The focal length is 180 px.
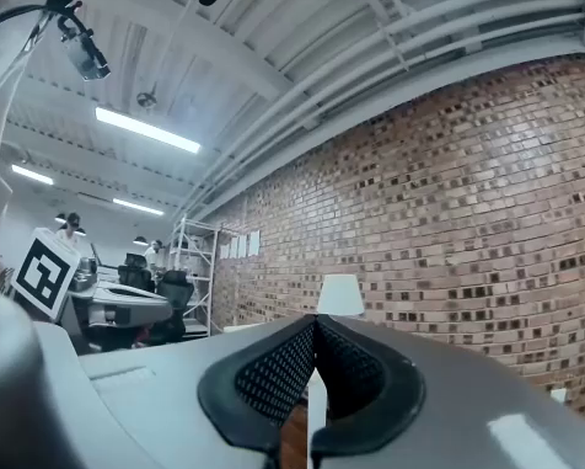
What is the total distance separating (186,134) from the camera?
2405 millimetres

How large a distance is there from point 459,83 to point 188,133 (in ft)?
10.459

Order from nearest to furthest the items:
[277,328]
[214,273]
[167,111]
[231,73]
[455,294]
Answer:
[277,328]
[455,294]
[231,73]
[167,111]
[214,273]

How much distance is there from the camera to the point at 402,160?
1058 millimetres

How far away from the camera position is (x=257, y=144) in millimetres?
1944

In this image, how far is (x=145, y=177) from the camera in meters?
3.372

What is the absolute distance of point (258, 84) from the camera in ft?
4.477

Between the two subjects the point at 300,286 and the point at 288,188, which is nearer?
the point at 300,286

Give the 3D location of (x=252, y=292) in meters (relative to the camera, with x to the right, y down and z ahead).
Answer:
(-0.459, 0.655, 2.066)

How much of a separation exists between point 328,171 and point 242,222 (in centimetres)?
148.4

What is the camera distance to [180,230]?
348.1 centimetres

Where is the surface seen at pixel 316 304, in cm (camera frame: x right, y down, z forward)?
(17.8, 54.6, 138.3)

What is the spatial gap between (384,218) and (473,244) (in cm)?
55.4

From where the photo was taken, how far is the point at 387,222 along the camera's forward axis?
3.547 ft

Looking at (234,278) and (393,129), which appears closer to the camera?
(393,129)

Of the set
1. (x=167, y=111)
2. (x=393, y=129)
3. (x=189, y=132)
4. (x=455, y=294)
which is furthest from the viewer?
(x=189, y=132)

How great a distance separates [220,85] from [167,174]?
2.679m

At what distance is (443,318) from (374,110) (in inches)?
63.42

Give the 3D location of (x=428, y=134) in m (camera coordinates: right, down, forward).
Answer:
(0.886, -0.662, 0.932)

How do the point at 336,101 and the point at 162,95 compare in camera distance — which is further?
the point at 162,95

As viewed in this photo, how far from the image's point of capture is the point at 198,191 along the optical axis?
3517mm

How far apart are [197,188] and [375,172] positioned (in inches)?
130.50

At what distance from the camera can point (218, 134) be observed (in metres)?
2.414
